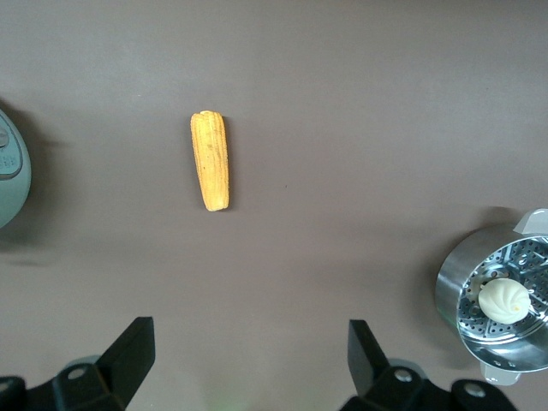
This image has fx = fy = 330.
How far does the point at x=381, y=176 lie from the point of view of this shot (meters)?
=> about 0.560 m
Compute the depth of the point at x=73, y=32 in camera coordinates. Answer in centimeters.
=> about 51.3 cm
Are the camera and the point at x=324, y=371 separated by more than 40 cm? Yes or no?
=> yes
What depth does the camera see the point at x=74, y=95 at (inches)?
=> about 21.0 in
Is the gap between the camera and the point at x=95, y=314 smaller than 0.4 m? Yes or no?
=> no
